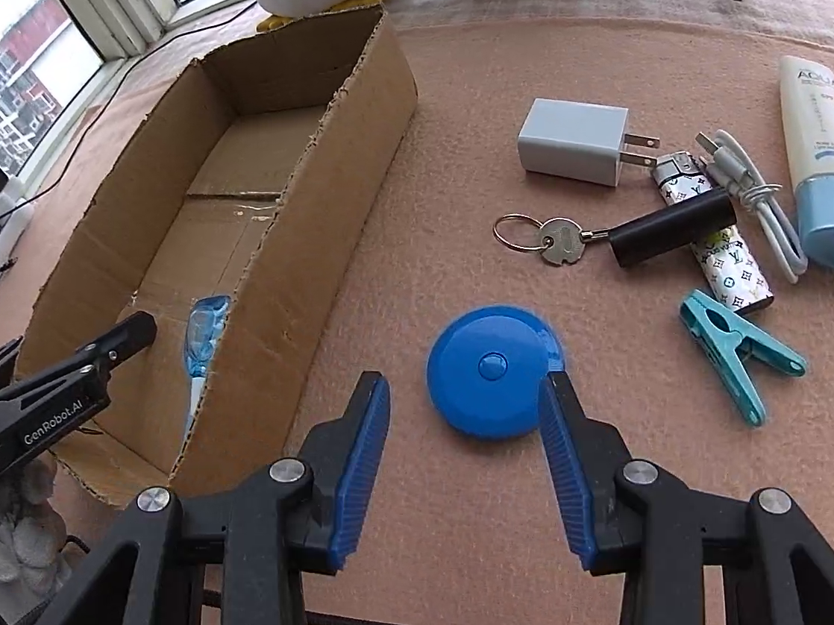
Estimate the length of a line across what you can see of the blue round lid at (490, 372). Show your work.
Real size ≈ 4.9 cm
Endpoints: (463, 432), (521, 309)
Size in the image = sqrt((521 - 463)^2 + (432 - 309)^2) = 136 px
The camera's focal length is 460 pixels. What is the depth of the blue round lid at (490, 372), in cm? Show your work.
Distance = focal length * real size / size in the image = 460 * 4.9 / 136 = 16.6 cm
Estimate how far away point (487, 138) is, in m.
0.238
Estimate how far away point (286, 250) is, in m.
0.158
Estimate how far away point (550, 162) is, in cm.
20.5
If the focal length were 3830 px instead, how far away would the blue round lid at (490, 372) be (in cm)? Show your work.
Distance = focal length * real size / size in the image = 3830 * 4.9 / 136 = 138.0 cm
